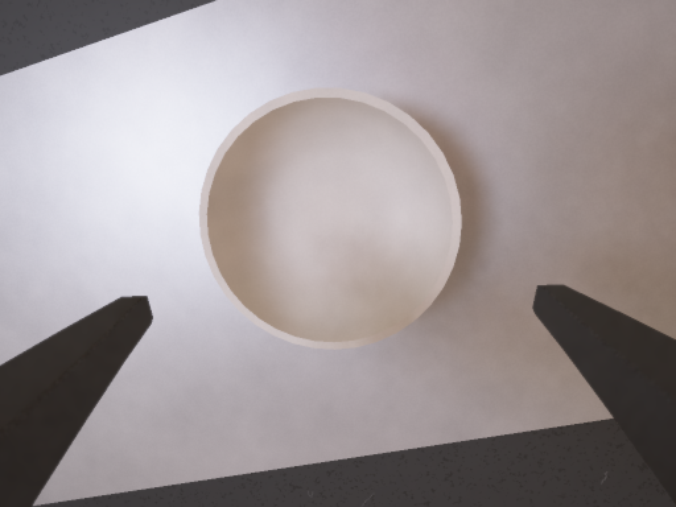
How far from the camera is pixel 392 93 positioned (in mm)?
151

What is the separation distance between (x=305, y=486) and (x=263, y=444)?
33 millimetres

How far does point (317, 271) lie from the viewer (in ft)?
0.545

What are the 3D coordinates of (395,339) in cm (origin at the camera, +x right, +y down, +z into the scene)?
(2.6, 3.9, 17.5)

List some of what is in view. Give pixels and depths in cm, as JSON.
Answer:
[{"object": "bowl", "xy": [330, 218], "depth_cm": 16.0}]

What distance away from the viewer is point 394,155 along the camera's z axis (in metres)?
0.145

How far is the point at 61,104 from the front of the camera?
16.4 cm

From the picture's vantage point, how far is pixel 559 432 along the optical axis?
18.0 cm

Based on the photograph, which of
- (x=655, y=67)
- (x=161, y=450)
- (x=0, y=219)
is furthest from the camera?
(x=161, y=450)

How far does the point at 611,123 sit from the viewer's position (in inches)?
5.74

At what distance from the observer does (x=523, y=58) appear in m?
0.144

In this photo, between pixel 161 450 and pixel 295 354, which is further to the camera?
pixel 161 450

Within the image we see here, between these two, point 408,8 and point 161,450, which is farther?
point 161,450

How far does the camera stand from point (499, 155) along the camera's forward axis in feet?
0.499

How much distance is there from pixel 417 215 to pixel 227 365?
0.115 m

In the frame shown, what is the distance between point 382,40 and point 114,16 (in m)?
0.109

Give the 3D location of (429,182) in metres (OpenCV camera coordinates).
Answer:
(0.033, -0.026, 0.139)

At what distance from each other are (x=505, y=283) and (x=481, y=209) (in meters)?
0.034
